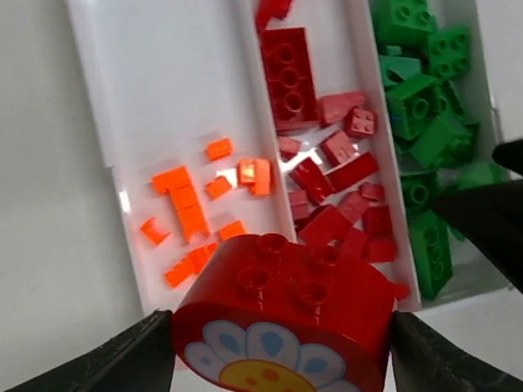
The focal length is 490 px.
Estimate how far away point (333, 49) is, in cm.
35.1
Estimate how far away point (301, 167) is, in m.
0.336
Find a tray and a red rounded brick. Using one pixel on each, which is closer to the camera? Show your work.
Tray: at (136, 75), depth ≈ 32.2 cm
Red rounded brick: at (286, 290), depth ≈ 12.9 cm
Comparison: 12.9 < 32.2
Answer: red rounded brick
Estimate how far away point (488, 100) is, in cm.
34.4
